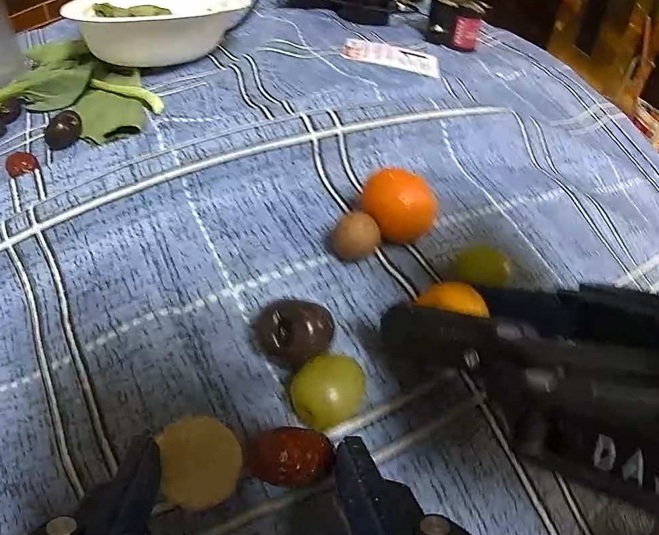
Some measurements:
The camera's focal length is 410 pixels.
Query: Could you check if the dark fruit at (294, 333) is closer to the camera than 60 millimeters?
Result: No
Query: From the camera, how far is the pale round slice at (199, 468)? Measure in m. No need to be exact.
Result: 0.10
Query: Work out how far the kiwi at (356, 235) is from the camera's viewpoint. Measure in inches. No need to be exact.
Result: 7
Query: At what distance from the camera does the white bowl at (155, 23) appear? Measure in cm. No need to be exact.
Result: 23
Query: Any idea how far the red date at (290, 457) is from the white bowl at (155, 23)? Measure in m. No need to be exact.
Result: 0.28
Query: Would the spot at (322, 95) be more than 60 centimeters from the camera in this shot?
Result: No
